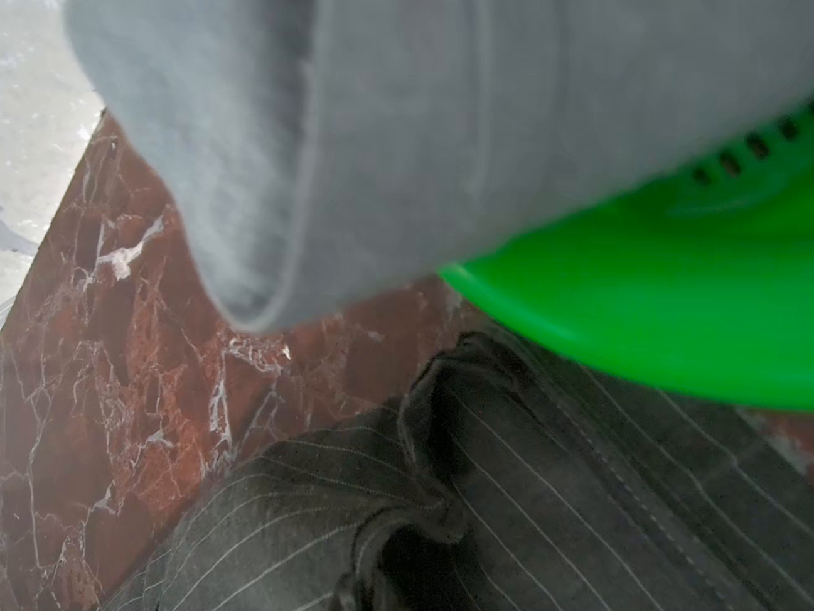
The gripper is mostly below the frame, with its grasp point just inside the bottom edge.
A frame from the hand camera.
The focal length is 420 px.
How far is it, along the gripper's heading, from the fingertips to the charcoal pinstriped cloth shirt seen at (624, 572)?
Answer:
Depth-wise, along the approach, the charcoal pinstriped cloth shirt lies in front of the fingers by 2.2 cm.
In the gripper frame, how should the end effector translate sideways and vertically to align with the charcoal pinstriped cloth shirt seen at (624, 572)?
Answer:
The alignment correction needed for the charcoal pinstriped cloth shirt seen at (624, 572) in gripper coordinates is 8.0 cm to the right and 2.4 cm down.
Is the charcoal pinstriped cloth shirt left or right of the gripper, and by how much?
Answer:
Relative to the jaws, the side-to-side position of the charcoal pinstriped cloth shirt is 8.0 cm to the right.
